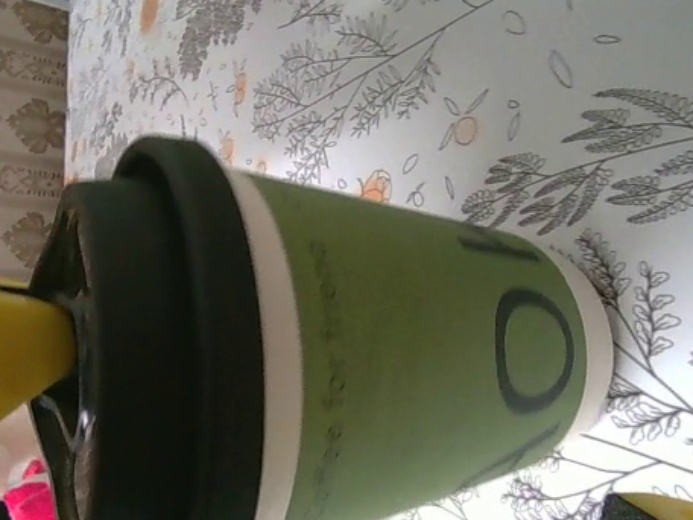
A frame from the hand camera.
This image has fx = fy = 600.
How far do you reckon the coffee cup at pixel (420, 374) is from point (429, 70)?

14.1cm

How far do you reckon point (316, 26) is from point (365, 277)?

20.3cm

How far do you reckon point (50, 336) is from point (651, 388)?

14.0cm

